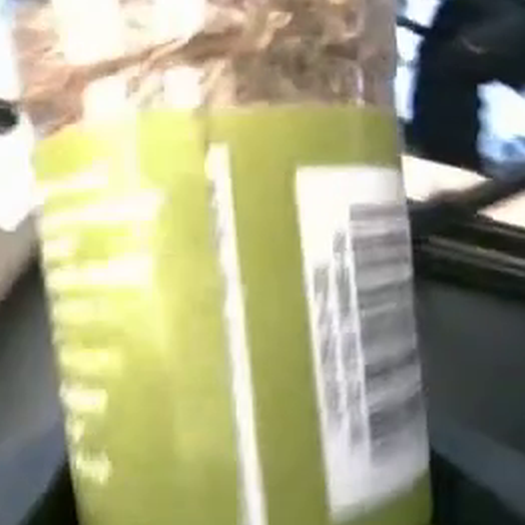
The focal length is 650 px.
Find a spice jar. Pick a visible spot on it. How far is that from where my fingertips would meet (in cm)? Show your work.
Where the fingertips would meet: pixel (239, 428), depth ≈ 11.0 cm
Spice jar: pixel (221, 309), depth ≈ 6.6 cm
Ahead = object depth - fingertip depth = 6.6 - 11.0 = -4.4 cm
Right of the fingertips ≈ -0.6 cm
Down from the fingertips ≈ -2.0 cm
Distance = sqrt(ahead^2 + right^2 + down^2) = sqrt((-4.4)^2 + (-0.6)^2 + (-2.0)^2) = 4.9 cm
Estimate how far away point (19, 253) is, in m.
0.435
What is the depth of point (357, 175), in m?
0.069
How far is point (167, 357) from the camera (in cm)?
6.7
